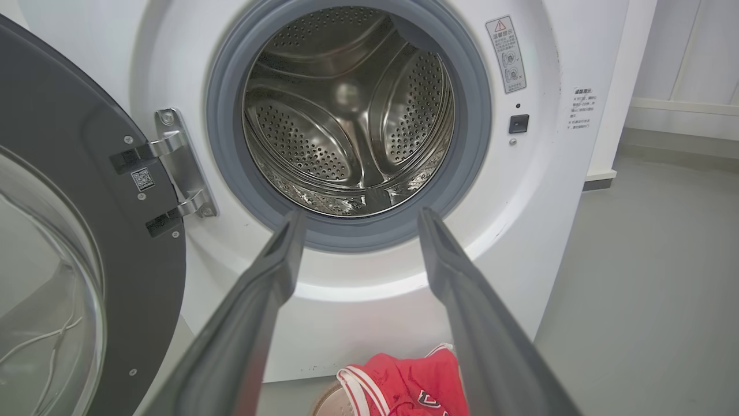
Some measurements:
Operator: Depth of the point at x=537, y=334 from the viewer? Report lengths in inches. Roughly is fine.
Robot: 24 inches.
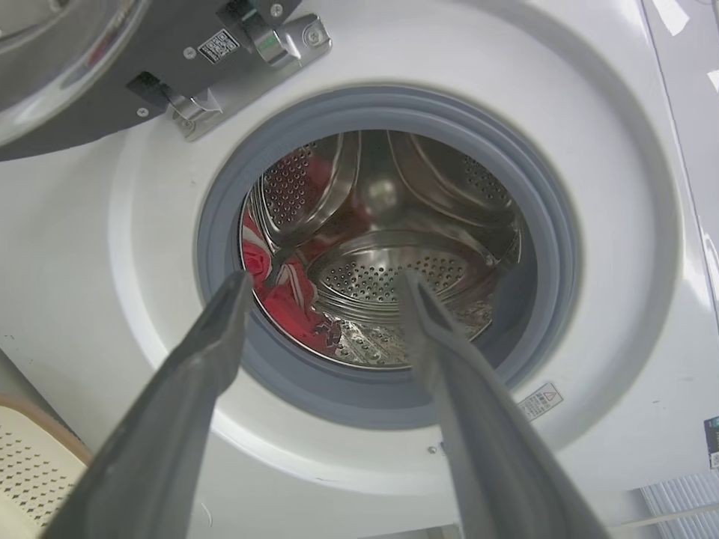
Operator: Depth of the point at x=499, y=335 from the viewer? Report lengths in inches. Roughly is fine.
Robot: 15 inches.
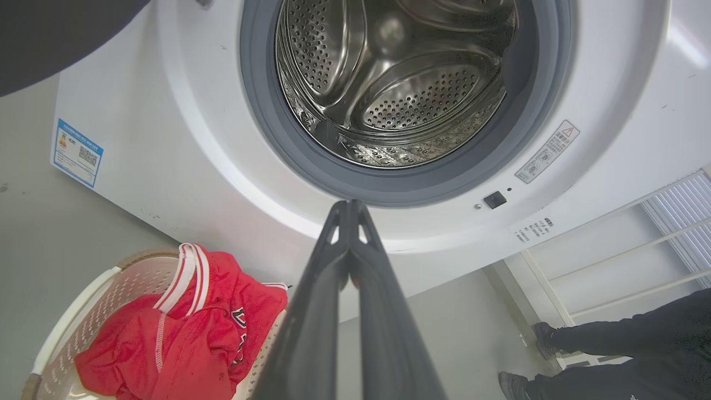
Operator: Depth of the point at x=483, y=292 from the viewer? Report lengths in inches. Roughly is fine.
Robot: 57 inches.
